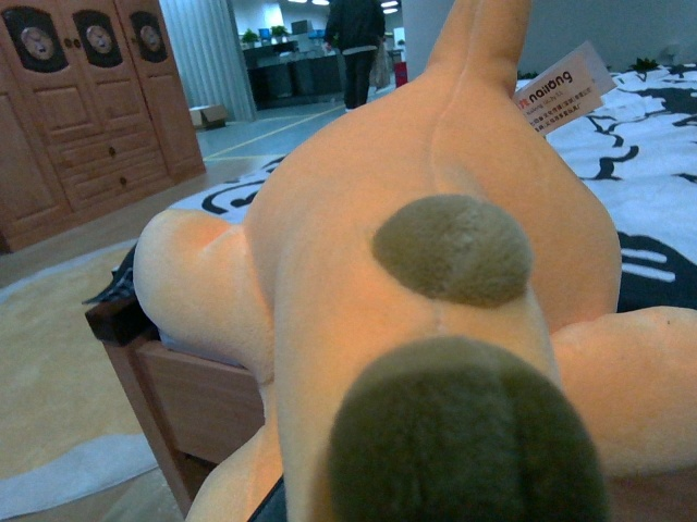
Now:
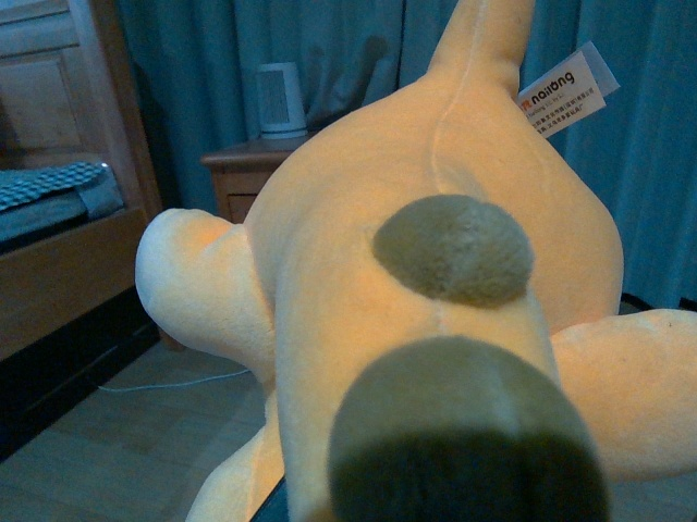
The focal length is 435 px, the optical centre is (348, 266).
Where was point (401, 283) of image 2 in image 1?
moved
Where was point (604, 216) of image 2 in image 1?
moved
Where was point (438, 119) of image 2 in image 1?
moved
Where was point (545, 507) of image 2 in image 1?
on the gripper
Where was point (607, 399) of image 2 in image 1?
moved
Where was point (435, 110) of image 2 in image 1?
moved
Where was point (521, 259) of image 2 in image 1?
on the gripper
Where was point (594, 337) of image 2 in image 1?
moved
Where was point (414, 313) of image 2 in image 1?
moved
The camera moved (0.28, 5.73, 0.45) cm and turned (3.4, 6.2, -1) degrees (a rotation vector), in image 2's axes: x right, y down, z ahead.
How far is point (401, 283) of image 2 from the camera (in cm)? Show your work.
In image 1: it moved, so can't triangulate
Depth ≈ 6.3 cm
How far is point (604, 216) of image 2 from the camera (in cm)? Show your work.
In image 1: it moved, so can't triangulate
Depth ≈ 12.7 cm
